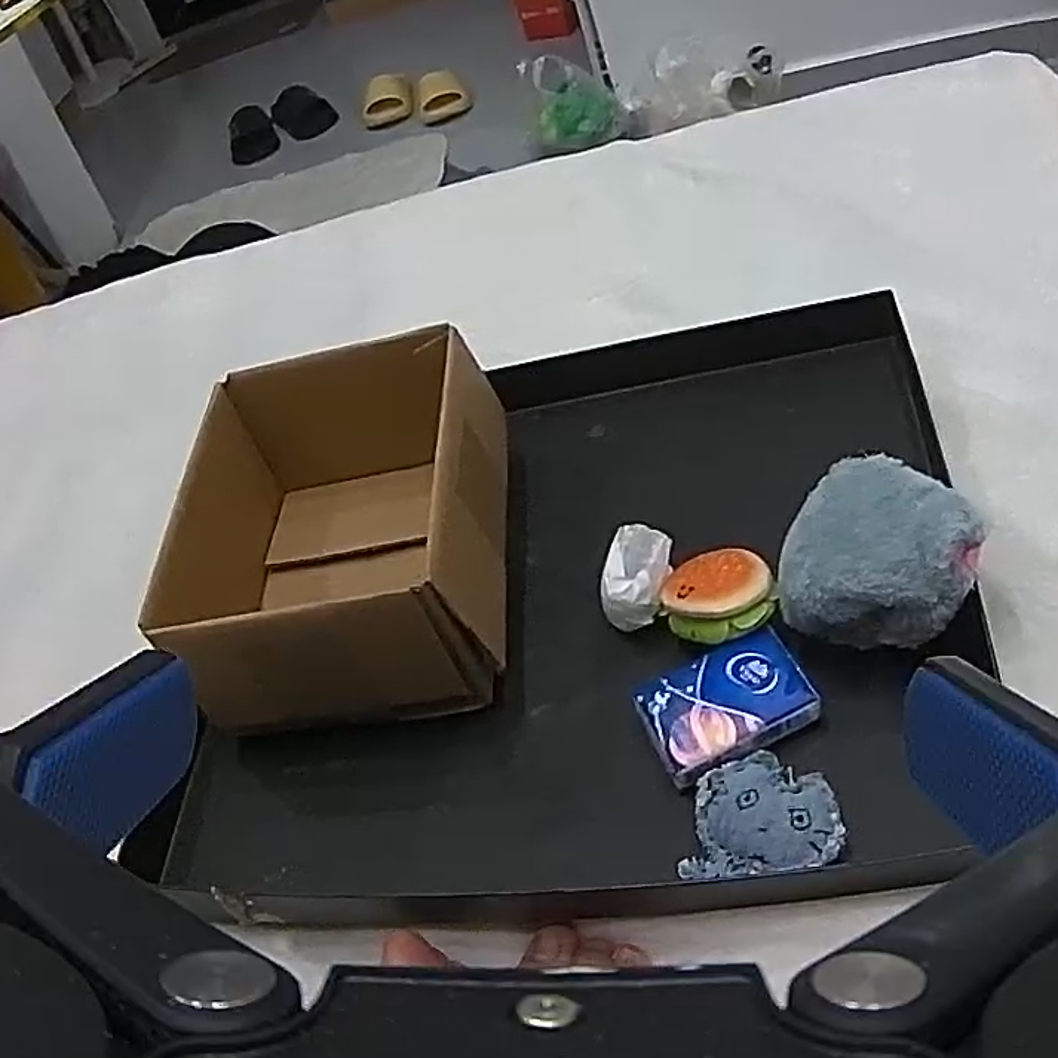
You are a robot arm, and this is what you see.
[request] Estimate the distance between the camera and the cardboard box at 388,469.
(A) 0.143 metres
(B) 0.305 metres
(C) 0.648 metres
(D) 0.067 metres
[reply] C
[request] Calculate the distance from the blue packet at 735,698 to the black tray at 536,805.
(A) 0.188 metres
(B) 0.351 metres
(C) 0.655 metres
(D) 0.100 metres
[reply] D
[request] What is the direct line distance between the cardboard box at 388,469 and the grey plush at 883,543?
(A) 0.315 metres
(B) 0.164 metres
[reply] A
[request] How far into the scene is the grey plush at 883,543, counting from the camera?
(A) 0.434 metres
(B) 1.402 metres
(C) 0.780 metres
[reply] A
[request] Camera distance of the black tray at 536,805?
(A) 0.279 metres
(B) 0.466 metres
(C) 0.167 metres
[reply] B
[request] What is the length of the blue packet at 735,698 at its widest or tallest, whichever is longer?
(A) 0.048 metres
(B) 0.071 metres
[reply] B
